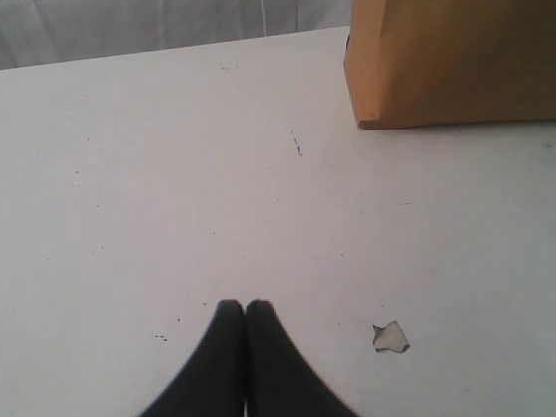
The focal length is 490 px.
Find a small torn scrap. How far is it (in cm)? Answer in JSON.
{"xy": [390, 337], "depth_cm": 29.6}
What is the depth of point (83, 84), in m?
0.604
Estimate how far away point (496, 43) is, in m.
0.379
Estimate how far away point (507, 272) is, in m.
0.326
